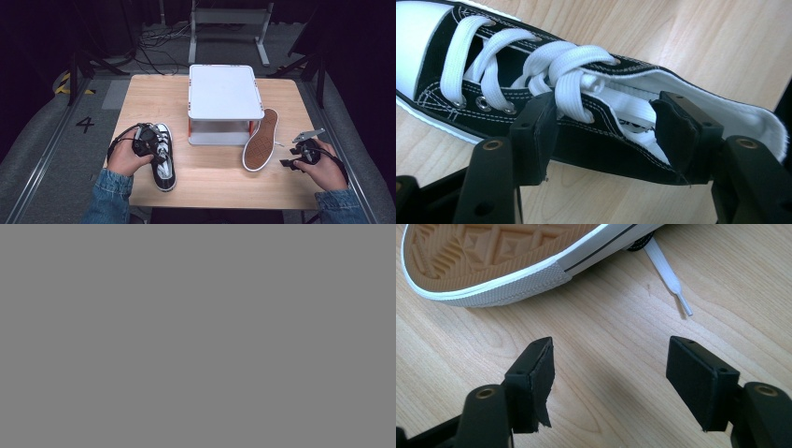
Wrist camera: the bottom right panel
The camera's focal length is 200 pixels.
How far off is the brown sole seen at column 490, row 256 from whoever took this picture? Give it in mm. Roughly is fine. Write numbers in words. one hundred three millimetres
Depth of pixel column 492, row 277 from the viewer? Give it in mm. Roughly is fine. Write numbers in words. one hundred two millimetres
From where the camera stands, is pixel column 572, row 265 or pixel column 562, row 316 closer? pixel column 572, row 265
